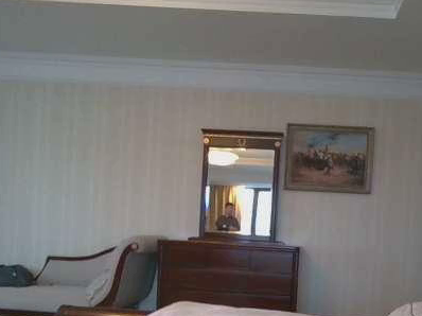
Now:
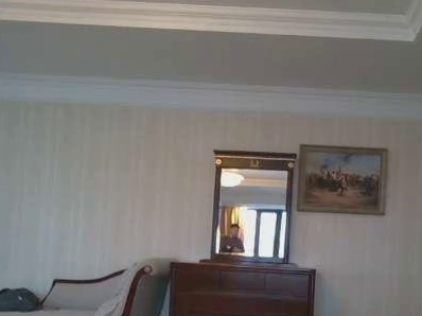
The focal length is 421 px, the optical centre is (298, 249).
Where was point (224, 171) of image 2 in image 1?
[212, 149]
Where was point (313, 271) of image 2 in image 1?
[297, 249]
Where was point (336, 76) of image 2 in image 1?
[322, 54]
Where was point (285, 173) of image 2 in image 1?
[273, 152]
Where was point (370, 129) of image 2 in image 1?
[357, 108]
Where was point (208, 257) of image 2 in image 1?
[197, 234]
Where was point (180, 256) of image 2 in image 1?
[169, 233]
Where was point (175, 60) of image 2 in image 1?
[160, 39]
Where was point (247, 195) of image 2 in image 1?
[240, 174]
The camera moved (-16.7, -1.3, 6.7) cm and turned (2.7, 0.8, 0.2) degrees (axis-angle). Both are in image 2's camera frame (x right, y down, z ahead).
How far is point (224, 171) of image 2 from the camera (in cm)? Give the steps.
Match in image 1: (212, 149)
Lens distortion: small
Corrected for the turn = (212, 149) rotated by (-2.7, -0.8, -0.2) degrees = (206, 170)
Parallax in x = 206 - 224 = -18 px
Pixels from centre = 206 - 298 = -92 px
Depth = (focal length * move right - pixels from centre * move ahead) / parallax = (421 * (-16.7) - (-92) * 6.7) / (-18) = (-7030.7 - (-616.4)) / (-18) = -6414.3 / (-18) = 356.4 cm
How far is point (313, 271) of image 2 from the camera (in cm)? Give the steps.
Match in image 1: (297, 249)
Lens distortion: small
Corrected for the turn = (297, 249) rotated by (-2.7, -0.8, -0.2) degrees = (291, 269)
Parallax in x = 291 - 313 = -22 px
Pixels from centre = 291 - 298 = -7 px
Depth = (focal length * move right - pixels from centre * move ahead) / parallax = (421 * (-16.7) - (-7) * 6.7) / (-22) = (-7030.7 - (-46.9)) / (-22) = -6983.8 / (-22) = 317.4 cm
